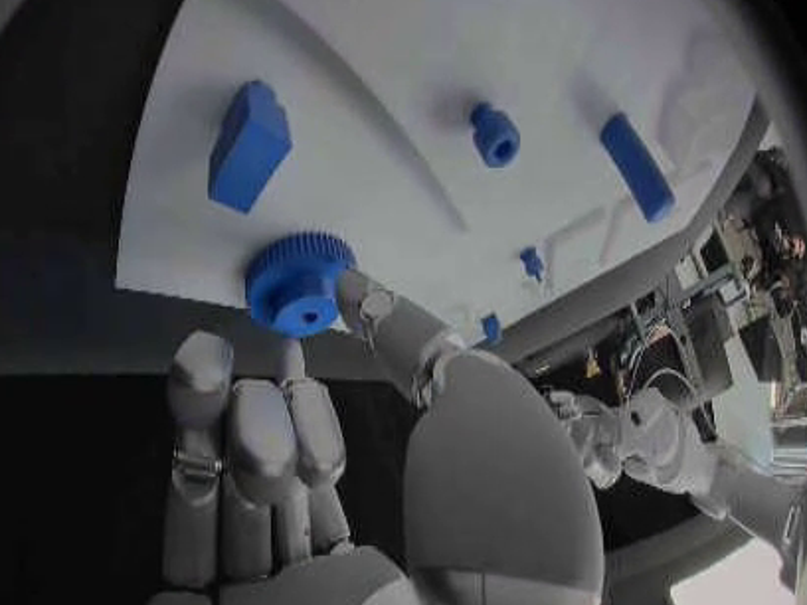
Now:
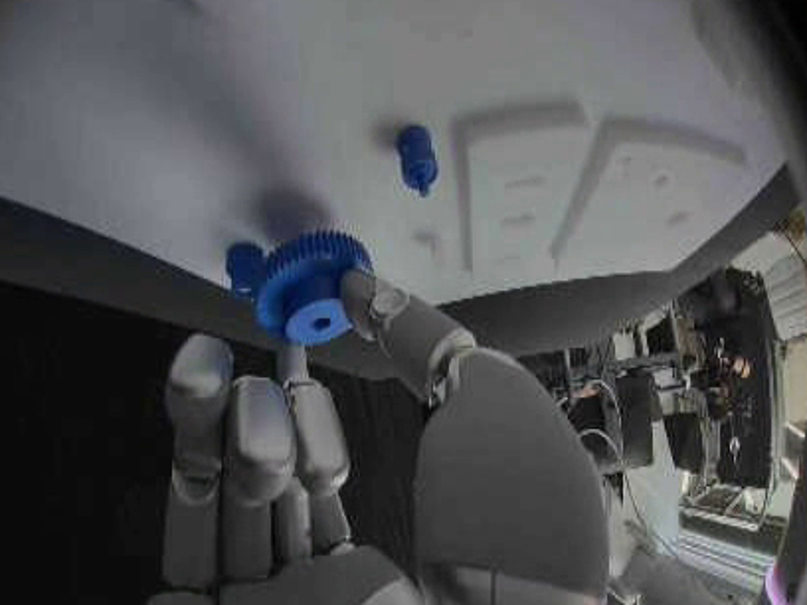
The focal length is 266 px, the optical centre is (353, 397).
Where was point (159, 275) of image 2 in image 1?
[358, 349]
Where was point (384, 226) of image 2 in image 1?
[505, 288]
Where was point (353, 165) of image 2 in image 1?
[498, 269]
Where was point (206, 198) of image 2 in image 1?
[421, 301]
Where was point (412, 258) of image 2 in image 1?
[517, 296]
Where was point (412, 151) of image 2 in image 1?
[531, 262]
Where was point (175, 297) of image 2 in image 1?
[358, 361]
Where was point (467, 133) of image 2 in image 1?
[553, 242]
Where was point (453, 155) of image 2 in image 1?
[545, 249]
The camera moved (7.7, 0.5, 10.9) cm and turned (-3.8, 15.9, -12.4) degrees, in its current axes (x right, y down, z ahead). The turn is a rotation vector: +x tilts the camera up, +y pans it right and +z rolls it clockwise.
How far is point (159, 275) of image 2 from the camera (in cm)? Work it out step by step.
Match in image 1: (358, 349)
Lens distortion: too large to triangulate
Depth by eye ≈ 14.8 cm
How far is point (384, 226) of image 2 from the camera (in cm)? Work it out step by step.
Match in image 1: (505, 288)
Lens distortion: too large to triangulate
Depth by eye ≈ 13.7 cm
